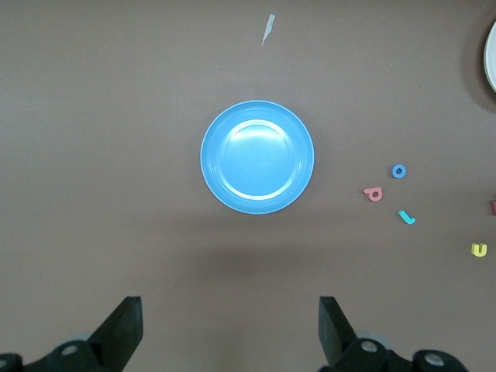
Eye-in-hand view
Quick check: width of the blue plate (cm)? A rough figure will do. approx. 20 cm
